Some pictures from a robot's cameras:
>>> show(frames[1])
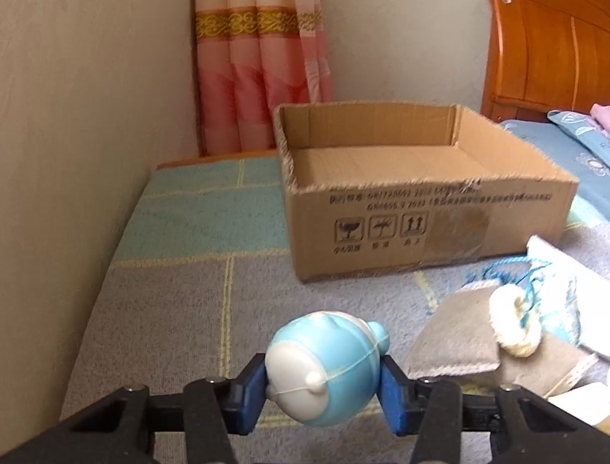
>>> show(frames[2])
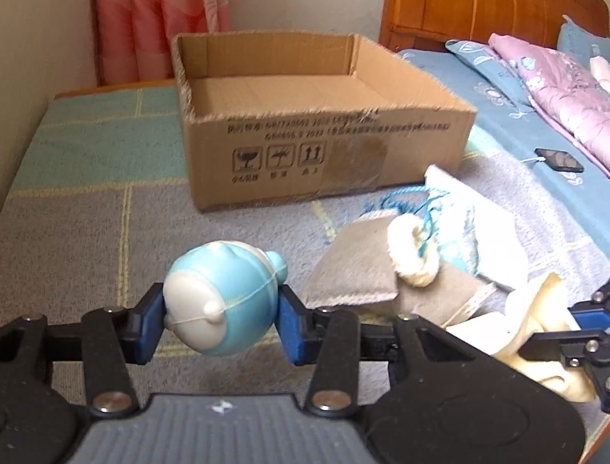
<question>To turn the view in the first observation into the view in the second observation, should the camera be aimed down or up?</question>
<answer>down</answer>
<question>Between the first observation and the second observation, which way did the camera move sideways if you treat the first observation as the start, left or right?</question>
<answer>right</answer>
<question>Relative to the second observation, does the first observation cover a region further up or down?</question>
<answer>up</answer>
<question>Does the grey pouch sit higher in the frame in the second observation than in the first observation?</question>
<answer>yes</answer>
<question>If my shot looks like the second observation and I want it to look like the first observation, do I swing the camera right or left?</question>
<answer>left</answer>
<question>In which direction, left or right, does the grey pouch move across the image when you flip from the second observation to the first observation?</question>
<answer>right</answer>
